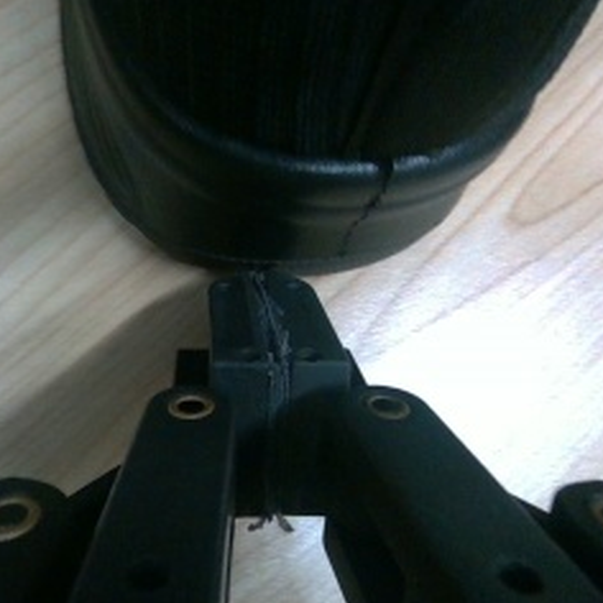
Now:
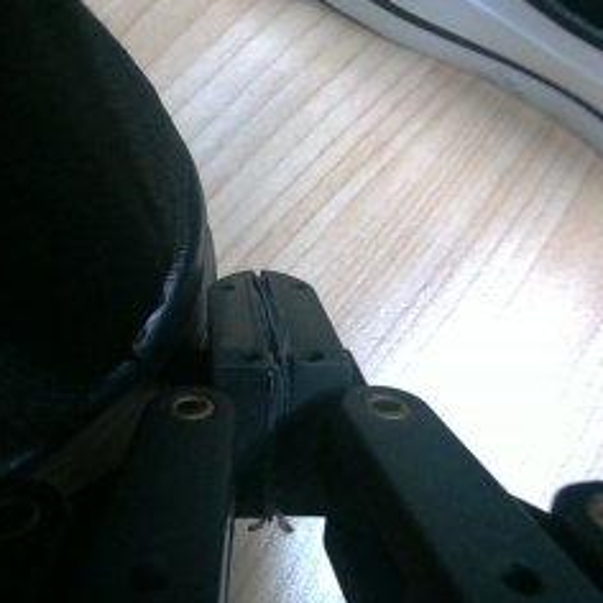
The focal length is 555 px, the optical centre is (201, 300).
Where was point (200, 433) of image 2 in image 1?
on the gripper
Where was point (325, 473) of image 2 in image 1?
on the gripper
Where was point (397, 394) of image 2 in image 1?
on the gripper
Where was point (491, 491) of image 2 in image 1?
on the gripper
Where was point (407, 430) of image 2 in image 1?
on the gripper
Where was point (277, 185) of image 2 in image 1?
out of view
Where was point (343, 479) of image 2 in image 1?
on the gripper
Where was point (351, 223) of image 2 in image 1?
out of view
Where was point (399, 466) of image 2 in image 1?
on the gripper
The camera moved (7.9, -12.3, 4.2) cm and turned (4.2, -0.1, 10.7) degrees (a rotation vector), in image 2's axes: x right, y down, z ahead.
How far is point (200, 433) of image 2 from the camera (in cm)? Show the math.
Match in image 1: it moves with the camera, so can't triangulate
Estimated depth: about 6.8 cm
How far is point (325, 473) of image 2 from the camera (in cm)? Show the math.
Match in image 1: it moves with the camera, so can't triangulate
Estimated depth: about 7.9 cm
